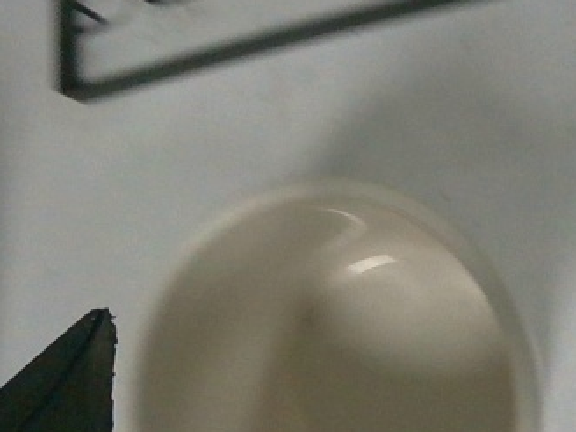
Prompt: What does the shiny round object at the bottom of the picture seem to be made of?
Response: Glazed ceramic or smooth plastic

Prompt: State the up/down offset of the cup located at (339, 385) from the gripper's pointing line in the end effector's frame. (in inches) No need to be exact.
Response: 4 in down in the tool frame.

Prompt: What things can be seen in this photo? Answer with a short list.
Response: A round hollow vessel, a dark frame corner, a dark gripper tip, a pale surface

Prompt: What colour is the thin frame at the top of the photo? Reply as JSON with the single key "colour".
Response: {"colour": "black"}

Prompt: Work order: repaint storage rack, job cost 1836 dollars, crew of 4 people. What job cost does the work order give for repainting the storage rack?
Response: The job cost given is 1836 dollars.

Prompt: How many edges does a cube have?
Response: Twelve edges

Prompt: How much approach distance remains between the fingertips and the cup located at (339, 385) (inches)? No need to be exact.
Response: Estimated 3 in.

